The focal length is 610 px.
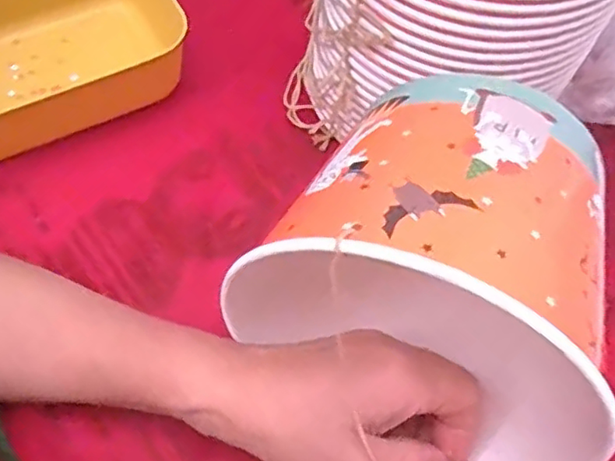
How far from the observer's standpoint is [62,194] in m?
0.39

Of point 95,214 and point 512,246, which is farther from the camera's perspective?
point 95,214

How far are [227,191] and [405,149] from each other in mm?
169

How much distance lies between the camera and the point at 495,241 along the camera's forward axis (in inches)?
9.11

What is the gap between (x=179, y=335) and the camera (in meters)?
0.30

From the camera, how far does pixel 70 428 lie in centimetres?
30.5

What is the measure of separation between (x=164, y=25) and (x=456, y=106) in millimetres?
233

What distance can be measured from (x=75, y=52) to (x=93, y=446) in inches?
11.73

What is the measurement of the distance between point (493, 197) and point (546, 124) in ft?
0.21

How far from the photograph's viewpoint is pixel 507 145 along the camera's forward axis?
269 mm

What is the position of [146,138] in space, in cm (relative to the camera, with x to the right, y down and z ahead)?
(-11.6, -6.6, 41.8)

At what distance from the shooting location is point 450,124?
277 mm

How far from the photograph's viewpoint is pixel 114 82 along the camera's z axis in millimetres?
380

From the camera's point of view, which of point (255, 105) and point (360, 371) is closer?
point (360, 371)

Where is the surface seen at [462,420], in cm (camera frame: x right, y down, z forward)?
(6.9, 8.8, 30.0)

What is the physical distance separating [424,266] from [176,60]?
267 mm

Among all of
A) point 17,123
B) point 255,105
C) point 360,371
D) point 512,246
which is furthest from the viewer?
point 255,105

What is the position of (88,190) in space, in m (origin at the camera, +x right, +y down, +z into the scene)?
(-0.151, -0.028, 0.395)

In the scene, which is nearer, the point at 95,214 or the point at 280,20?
the point at 95,214

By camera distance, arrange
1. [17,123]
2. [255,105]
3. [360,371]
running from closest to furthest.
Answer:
[360,371], [17,123], [255,105]

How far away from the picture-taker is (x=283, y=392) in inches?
10.84

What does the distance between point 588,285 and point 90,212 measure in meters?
0.29

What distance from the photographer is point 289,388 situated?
0.28 meters
